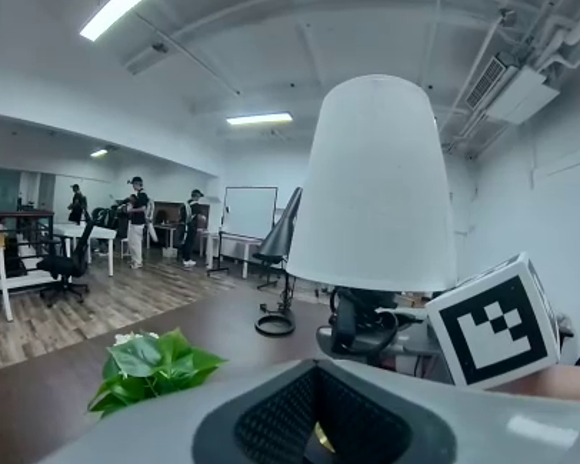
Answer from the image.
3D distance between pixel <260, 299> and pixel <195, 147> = 4.38 m
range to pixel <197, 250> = 5.04 m
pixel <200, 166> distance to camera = 4.56 m
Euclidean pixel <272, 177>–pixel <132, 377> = 4.59 m
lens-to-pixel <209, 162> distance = 4.75 m
